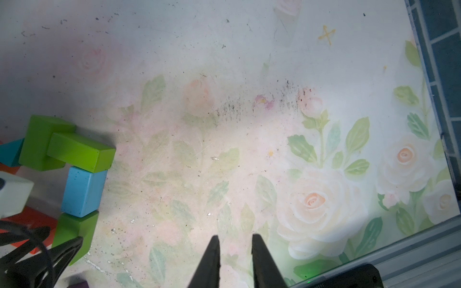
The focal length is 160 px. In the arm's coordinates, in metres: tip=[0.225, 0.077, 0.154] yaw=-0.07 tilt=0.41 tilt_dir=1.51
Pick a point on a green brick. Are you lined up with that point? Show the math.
Green brick: pixel (74, 149)
Where the gripper would land: (232, 177)
Gap right in the image ≈ -0.200 m
Gap up in the image ≈ 0.040 m
Image right, in the arm's axes = (cos(yaw), sin(yaw)) = (cos(-0.07), sin(-0.07)) = (0.998, -0.070)
Image up, in the arm's axes = (-sin(yaw), cos(yaw)) = (0.070, 0.998)
Move = gap right · image right + gap up · image up = -0.200 · (0.998, -0.070) + 0.040 · (0.070, 0.998) = (-0.197, 0.054) m
New position = tip + move = (0.225, 0.077) + (-0.197, 0.054) = (0.028, 0.131) m
Distance to move = √((-0.197)² + 0.054²) = 0.204 m
Lined up (within 0.02 m)? 0.204 ≥ 0.02, so no
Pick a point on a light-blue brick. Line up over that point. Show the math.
Light-blue brick: pixel (85, 183)
Where the gripper would land: (232, 177)
Gap right in the image ≈ -0.190 m
Gap up in the image ≈ -0.001 m
Image right, in the arm's axes = (cos(yaw), sin(yaw)) = (cos(-0.07), sin(-0.07)) = (0.998, -0.070)
Image up, in the arm's axes = (-sin(yaw), cos(yaw)) = (0.070, 0.998)
Move = gap right · image right + gap up · image up = -0.190 · (0.998, -0.070) + (-0.001) · (0.070, 0.998) = (-0.190, 0.012) m
New position = tip + move = (0.225, 0.077) + (-0.190, 0.012) = (0.035, 0.089) m
Distance to move = √((-0.190)² + 0.012²) = 0.190 m
Lined up already (within 0.02 m)? 0.190 ≥ 0.02, so no
